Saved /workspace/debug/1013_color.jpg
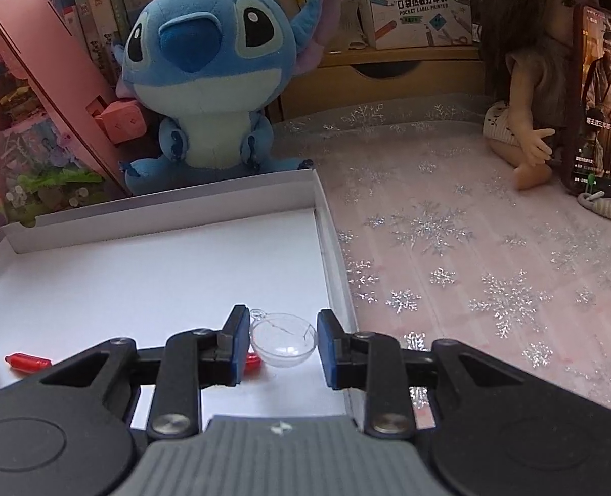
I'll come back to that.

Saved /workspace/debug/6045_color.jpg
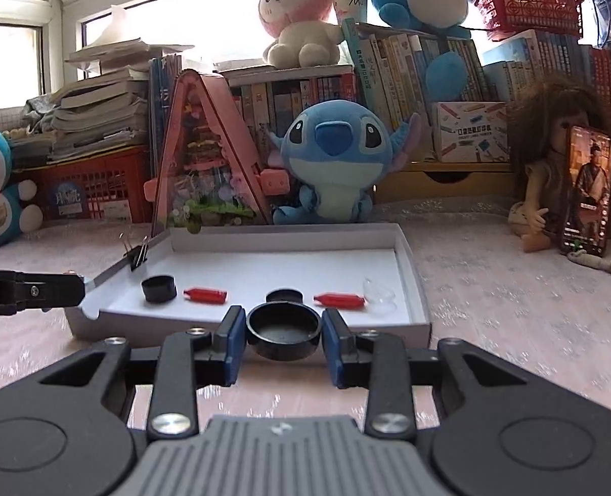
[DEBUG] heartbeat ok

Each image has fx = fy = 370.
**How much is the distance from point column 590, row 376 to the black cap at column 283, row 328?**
229 mm

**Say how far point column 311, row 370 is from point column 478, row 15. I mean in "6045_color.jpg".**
712 mm

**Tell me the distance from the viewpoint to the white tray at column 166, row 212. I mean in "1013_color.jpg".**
276 mm

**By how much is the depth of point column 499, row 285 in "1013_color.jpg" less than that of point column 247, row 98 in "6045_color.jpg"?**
377 mm

